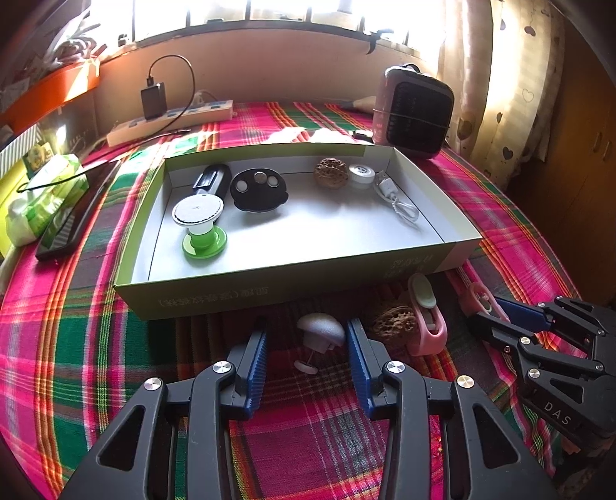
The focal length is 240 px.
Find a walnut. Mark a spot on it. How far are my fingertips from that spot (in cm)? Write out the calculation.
Where the fingertips would meet: at (307, 323), depth ≈ 13.1 cm
Walnut: at (330, 170), depth ≈ 20.0 cm
Forward = object depth - fingertip depth = 20.0 - 13.1 = 6.9 cm
Right of the fingertips ≈ 2.0 cm
Down from the fingertips ≈ -11.5 cm
Straight-line distance = √(forward² + right² + down²) = √(6.9² + 2.0² + (-11.5)²) = 13.6 cm
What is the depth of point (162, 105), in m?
0.309
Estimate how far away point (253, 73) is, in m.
0.409
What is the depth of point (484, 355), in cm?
12.4
